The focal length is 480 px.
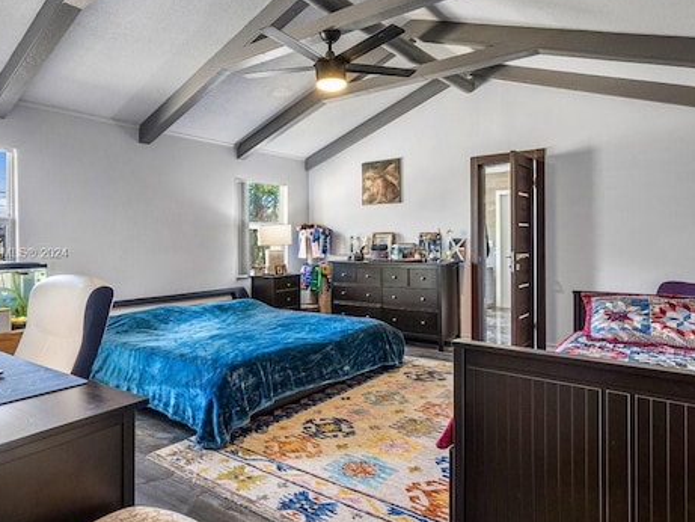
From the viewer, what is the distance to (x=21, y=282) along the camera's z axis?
13.5ft

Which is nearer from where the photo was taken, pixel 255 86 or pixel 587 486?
pixel 587 486

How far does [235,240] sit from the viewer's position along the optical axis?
6.26 m

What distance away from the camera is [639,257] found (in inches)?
184

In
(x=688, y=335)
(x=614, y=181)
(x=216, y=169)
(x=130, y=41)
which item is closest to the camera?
(x=688, y=335)

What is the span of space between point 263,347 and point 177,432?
31.2 inches

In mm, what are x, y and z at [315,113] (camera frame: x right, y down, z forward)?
(-395, -1863, 6057)

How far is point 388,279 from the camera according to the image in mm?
5939

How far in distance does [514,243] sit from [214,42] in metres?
3.34

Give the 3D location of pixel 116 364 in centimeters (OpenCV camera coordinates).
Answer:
(-169, 76, 360)

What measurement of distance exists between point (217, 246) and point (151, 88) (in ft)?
6.73

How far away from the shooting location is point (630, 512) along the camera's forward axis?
144 centimetres

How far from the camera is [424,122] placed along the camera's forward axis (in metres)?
6.17

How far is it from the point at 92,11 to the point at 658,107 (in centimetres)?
495

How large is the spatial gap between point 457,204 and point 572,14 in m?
2.87

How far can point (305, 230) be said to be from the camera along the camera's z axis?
687cm

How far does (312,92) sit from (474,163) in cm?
208

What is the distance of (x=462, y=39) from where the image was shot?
4.11 meters

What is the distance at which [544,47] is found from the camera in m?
3.66

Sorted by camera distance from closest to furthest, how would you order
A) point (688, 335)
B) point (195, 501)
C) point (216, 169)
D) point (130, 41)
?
1. point (195, 501)
2. point (688, 335)
3. point (130, 41)
4. point (216, 169)

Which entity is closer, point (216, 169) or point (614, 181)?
point (614, 181)

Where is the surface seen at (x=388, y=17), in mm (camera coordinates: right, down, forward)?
(281, -1666, 3246)

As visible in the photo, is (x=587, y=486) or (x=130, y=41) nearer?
(x=587, y=486)
